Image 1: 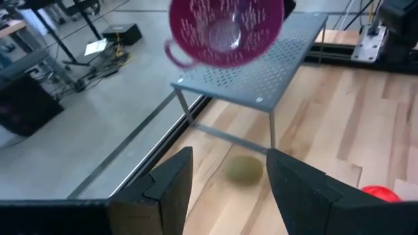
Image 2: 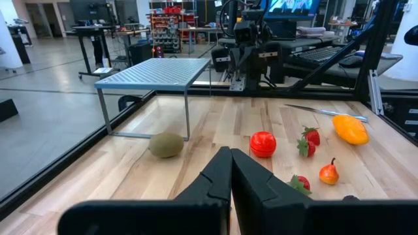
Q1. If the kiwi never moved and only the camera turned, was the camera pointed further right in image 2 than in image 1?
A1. yes

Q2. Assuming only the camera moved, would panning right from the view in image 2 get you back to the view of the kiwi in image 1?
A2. no

